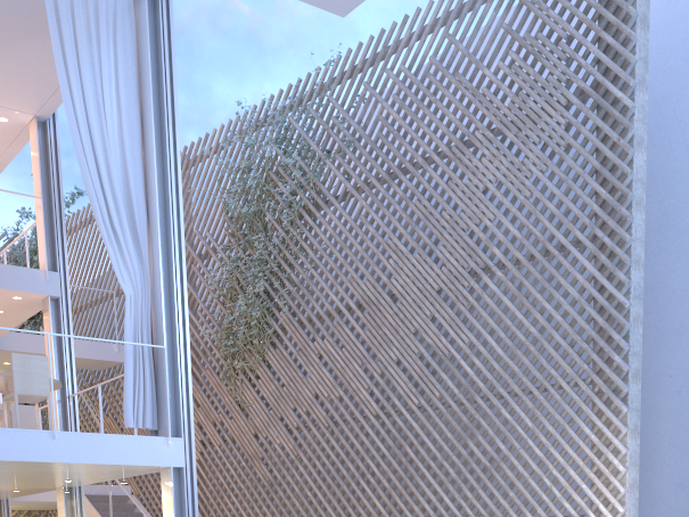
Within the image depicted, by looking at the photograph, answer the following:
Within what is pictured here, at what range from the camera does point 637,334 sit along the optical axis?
563cm

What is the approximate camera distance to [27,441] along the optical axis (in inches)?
200

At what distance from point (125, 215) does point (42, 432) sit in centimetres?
137

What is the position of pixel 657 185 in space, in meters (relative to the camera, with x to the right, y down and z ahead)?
(2.03, -0.44, 6.83)

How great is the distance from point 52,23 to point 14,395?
191 centimetres

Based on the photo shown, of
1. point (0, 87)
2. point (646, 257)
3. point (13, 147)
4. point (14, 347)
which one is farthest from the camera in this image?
point (14, 347)

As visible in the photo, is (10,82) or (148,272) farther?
(10,82)

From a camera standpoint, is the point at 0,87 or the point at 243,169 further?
the point at 243,169

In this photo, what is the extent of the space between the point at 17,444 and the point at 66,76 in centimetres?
198

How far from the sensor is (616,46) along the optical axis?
597cm

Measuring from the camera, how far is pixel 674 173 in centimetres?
673

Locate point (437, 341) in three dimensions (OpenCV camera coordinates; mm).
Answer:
(611, 493, 6566)

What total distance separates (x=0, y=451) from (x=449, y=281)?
9.95 feet

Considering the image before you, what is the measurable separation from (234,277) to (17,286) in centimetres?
173

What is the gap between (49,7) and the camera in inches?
235

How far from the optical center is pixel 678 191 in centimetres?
668

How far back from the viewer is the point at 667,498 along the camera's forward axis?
6.16 meters

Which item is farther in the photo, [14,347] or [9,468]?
[14,347]

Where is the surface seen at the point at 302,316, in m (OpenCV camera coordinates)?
(-0.32, 0.40, 7.68)

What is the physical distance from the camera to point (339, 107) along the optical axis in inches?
303

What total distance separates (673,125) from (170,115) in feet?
10.3

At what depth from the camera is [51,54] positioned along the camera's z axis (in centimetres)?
686

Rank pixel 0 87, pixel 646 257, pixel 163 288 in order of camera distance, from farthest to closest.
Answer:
pixel 0 87 > pixel 646 257 > pixel 163 288
